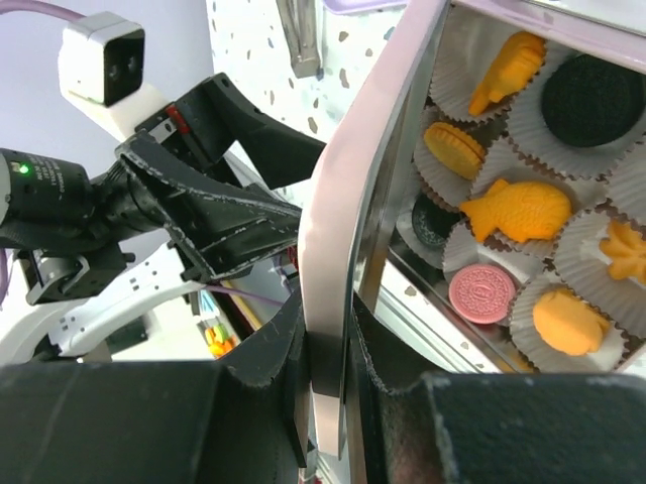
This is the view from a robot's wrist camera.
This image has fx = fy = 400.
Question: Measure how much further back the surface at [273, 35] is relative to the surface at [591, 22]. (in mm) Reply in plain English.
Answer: I'd say 254 mm.

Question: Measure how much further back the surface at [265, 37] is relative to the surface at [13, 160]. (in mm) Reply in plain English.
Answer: I'd say 223 mm.

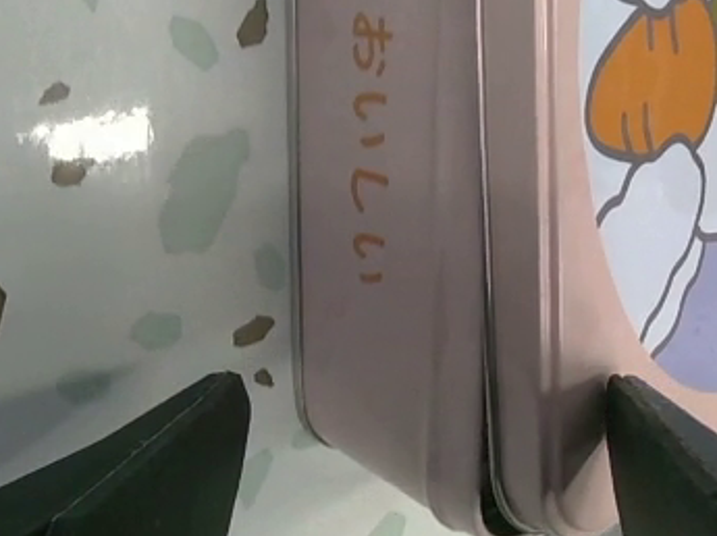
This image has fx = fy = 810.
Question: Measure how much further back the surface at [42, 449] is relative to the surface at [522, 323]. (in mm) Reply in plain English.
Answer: I'd say 21 mm.

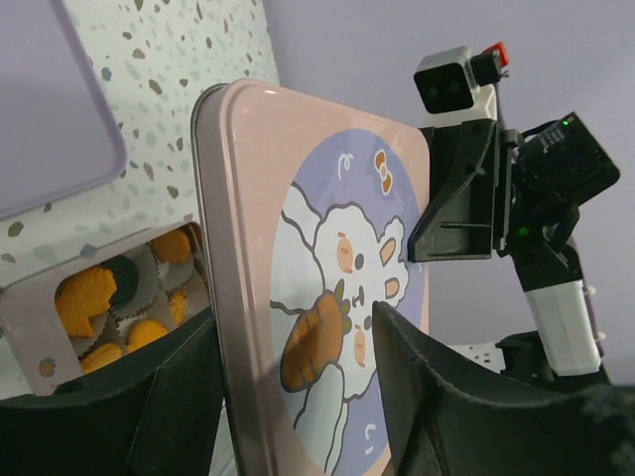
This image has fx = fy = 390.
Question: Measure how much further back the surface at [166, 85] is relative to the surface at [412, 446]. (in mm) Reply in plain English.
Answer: I'd say 399 mm.

